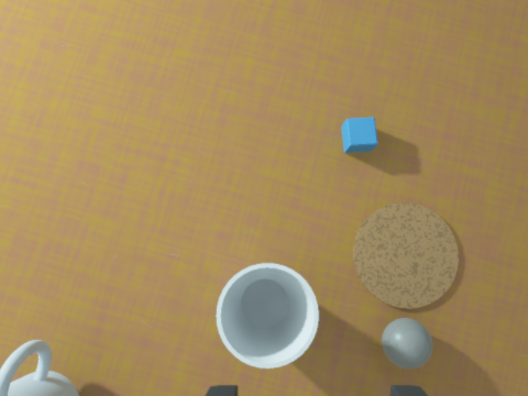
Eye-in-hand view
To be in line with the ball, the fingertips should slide ten centimetres right.
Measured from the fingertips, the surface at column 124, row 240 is thirty-five centimetres away.
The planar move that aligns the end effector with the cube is seven centimetres right and six centimetres up.
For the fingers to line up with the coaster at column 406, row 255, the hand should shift twelve centimetres right.
